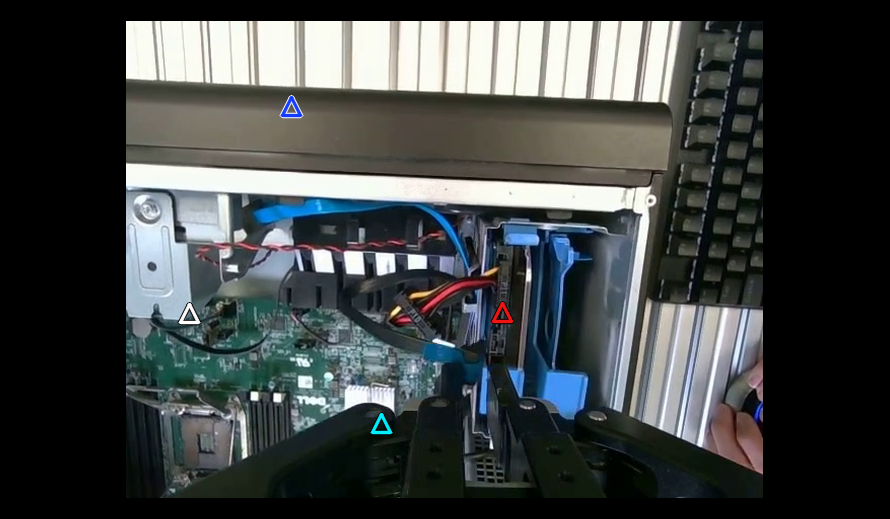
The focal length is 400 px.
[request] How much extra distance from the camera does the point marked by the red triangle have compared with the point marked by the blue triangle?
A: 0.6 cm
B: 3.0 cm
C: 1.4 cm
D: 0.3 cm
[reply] B: 3.0 cm
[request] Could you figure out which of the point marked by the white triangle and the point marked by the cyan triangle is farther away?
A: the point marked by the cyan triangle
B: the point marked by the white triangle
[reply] B: the point marked by the white triangle
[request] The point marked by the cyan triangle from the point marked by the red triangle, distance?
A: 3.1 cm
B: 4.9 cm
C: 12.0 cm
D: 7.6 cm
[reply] C: 12.0 cm
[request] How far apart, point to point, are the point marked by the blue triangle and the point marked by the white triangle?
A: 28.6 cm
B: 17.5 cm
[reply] B: 17.5 cm
